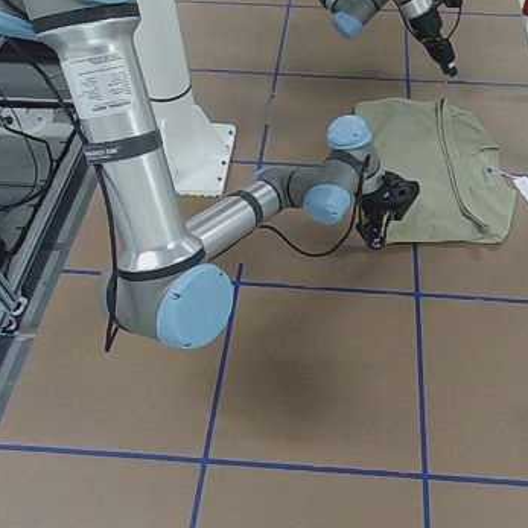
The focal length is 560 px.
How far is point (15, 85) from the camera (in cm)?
307.9
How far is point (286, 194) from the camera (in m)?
1.05
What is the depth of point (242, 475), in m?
1.00
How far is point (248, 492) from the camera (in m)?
0.98
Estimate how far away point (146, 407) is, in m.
1.08
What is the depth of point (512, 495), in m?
0.98
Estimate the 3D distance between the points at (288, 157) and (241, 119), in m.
0.21
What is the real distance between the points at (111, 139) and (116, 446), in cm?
61.0
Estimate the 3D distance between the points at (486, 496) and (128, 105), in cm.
83.6
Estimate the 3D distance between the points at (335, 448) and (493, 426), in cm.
30.2
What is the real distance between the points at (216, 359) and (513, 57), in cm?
137.1
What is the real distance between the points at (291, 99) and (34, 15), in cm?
111.2
